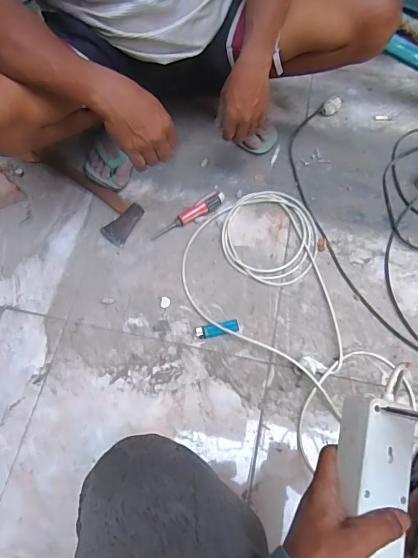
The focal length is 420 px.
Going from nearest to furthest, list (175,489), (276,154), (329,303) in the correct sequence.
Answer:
(175,489) → (329,303) → (276,154)

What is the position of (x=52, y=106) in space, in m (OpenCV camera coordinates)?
(-0.244, -0.268, 0.639)

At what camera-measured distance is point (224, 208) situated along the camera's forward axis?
2.953 feet

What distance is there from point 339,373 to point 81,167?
69.3 centimetres

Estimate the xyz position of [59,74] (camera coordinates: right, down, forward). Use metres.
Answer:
(-0.214, -0.292, 0.588)

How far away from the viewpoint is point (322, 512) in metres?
0.35

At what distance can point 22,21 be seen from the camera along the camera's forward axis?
1.933 ft

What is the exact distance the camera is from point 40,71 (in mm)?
591

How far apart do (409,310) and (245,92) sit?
51.1 centimetres

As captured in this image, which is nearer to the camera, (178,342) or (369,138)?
(178,342)

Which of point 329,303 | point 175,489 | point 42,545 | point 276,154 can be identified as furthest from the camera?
point 276,154

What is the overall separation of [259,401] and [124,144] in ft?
1.60

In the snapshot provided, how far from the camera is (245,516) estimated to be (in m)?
0.43

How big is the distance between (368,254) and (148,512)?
0.68m

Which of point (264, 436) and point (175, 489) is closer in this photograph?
point (175, 489)

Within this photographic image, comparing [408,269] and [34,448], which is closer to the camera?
[34,448]

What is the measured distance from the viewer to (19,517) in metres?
0.67

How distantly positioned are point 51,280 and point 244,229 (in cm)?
41.3

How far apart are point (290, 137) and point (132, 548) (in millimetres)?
879

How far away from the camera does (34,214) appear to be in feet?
2.99

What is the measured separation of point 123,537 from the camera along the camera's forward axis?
0.34 m

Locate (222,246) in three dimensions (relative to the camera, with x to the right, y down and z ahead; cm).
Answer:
(2.8, -6.7, 86.9)

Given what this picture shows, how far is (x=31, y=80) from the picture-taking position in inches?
23.69
